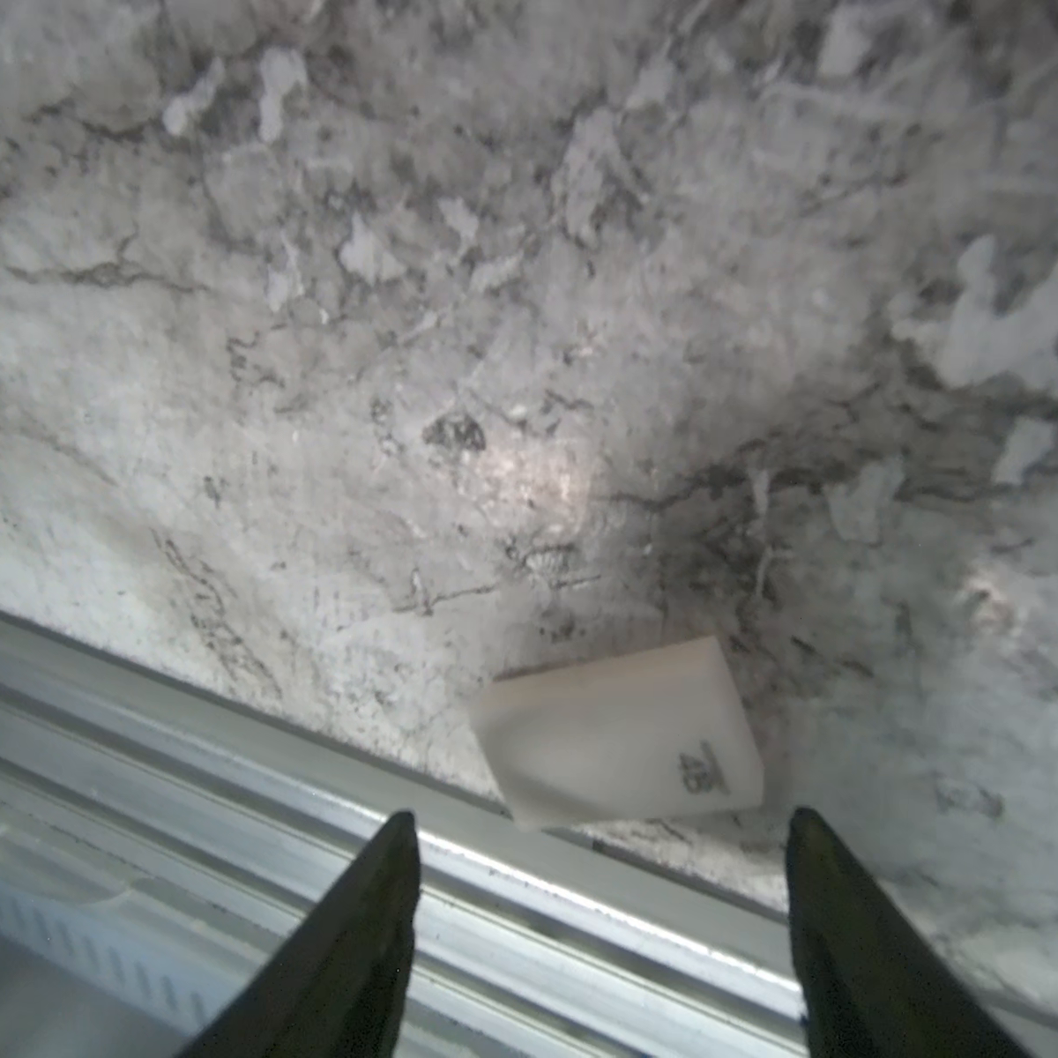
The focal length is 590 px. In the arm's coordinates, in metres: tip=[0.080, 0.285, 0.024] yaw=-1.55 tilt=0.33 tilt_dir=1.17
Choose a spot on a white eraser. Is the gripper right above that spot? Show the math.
White eraser: at (622, 736)
Spot straight below the gripper: (618, 827)
Offset right in the image ~ 0.000 m
Offset up in the image ~ 0.017 m
Image right, in the arm's axes = (cos(yaw), sin(yaw)) = (cos(-1.55), sin(-1.55)) = (0.021, -1.000)
Image up, in the arm's axes = (-sin(yaw), cos(yaw)) = (1.000, 0.021)
Move = offset right * image right + offset up * image up = 0.000 * (0.021, -1.000) + 0.017 * (1.000, 0.021) = (0.017, 0.000) m
Target = tip + move = (0.080, 0.285) + (0.017, 0.000) = (0.097, 0.285) m
Length of the move = sqrt(0.017**2 + 0.000**2) = 0.017 m
Lined up (within 0.02 m)? 0.017 < 0.02, so yes
